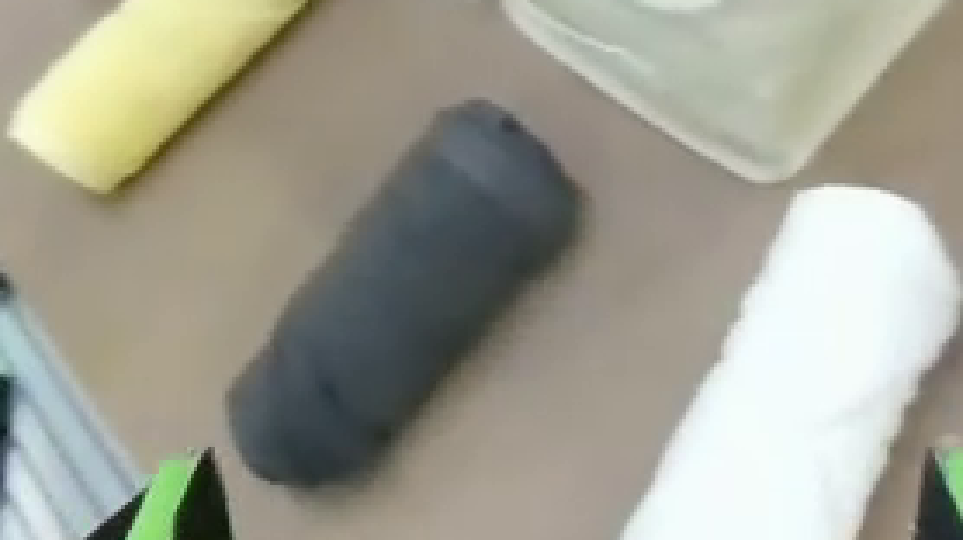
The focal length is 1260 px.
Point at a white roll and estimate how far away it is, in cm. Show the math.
Location: (784, 444)
Endpoints: (690, 404), (874, 492)
Size in pixels = sqrt((874 - 690)**2 + (492 - 404)**2) = 204 px
Actual size ~ 8.2 cm
Depth = focal length * actual size / size in pixels = 1260 * 8.2 / 204 = 50.6 cm
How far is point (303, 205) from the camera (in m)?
0.714
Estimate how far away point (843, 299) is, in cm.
48.6
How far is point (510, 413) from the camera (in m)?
0.603
